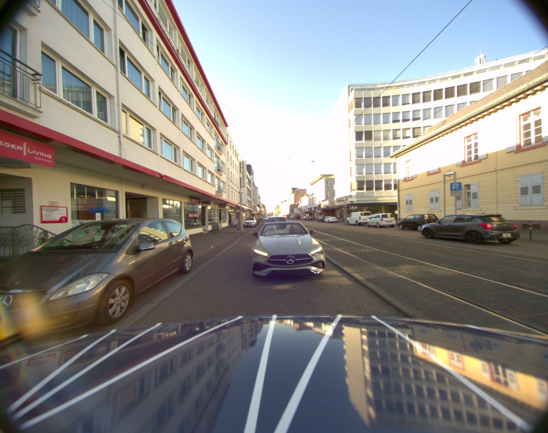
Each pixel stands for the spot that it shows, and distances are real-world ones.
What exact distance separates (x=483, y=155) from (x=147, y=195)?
23.5 m

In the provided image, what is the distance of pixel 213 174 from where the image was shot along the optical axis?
2263 centimetres

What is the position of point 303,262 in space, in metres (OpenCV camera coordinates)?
(0.64, 0.98, 4.27)

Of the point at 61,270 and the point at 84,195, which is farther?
the point at 84,195

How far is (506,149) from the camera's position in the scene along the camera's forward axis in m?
13.3

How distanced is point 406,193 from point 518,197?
10.8 metres

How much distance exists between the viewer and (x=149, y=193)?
10413mm

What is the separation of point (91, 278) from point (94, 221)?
6.15 metres

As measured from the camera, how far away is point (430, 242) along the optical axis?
1090cm

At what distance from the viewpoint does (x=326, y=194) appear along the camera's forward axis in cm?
5746

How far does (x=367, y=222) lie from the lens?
25.0m

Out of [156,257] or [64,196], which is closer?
[156,257]

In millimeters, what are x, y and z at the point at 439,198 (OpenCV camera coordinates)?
(16047, -1973, 18755)

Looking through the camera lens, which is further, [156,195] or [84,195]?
[156,195]

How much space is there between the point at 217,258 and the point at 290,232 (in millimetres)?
3403

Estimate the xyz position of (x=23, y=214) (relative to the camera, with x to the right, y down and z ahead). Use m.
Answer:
(-6.76, -0.10, 5.18)

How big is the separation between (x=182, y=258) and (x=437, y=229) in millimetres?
13058

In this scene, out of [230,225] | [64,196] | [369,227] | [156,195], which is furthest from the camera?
[230,225]

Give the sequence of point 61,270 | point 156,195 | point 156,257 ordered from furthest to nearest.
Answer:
1. point 156,195
2. point 156,257
3. point 61,270

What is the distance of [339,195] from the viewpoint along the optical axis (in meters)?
46.0

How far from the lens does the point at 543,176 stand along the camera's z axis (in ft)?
38.1

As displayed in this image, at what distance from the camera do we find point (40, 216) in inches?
214

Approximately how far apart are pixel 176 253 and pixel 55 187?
466 centimetres
